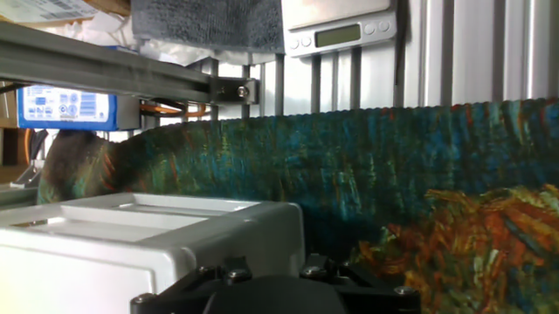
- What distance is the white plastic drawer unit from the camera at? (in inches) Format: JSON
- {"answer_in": 9.7}
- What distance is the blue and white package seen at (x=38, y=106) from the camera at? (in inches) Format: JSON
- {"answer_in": 18.2}
